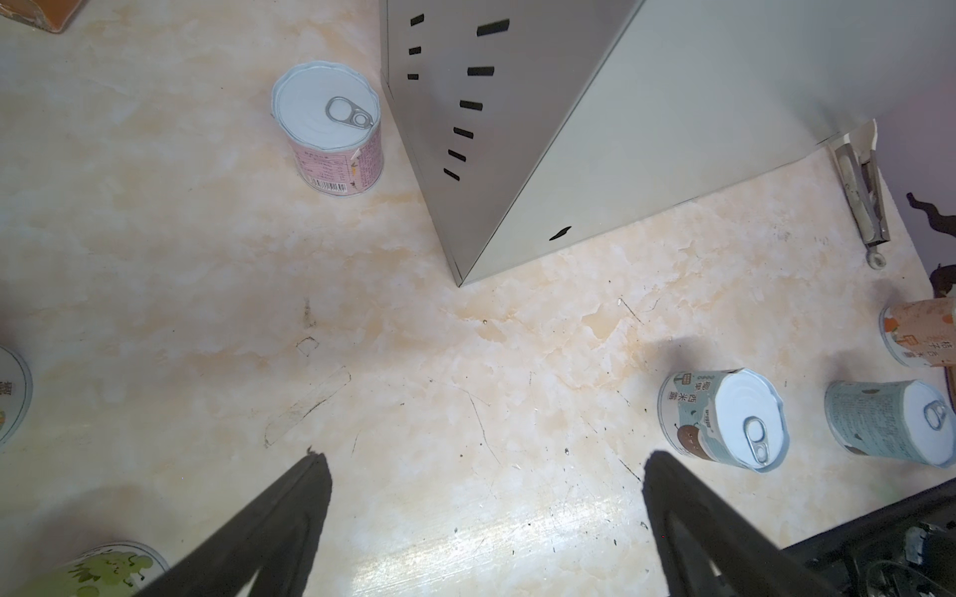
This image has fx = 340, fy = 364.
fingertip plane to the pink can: 20.2 cm
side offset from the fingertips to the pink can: 10.8 cm to the left
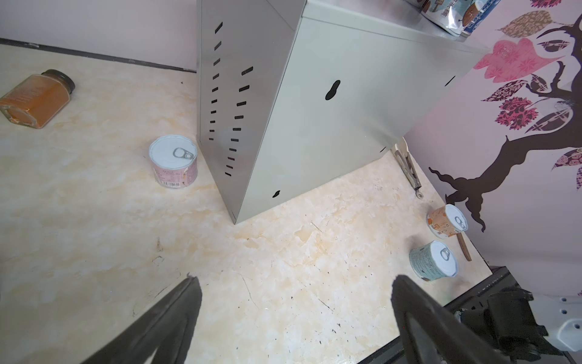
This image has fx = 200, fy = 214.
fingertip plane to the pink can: 26.6 cm
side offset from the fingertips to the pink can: 20.7 cm to the left
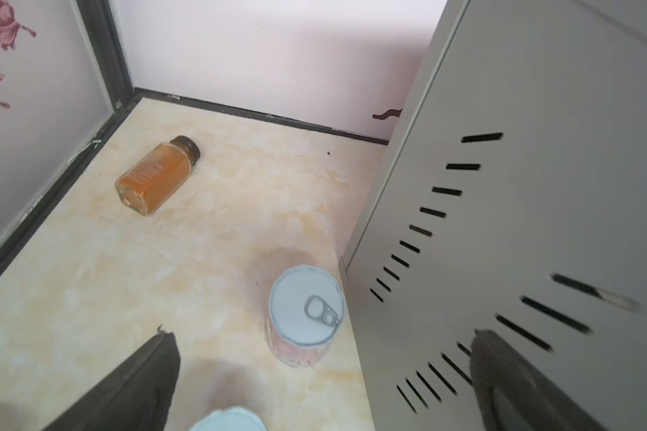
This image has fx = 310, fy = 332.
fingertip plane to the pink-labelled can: 14.5 cm
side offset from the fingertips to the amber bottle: 19.9 cm to the left
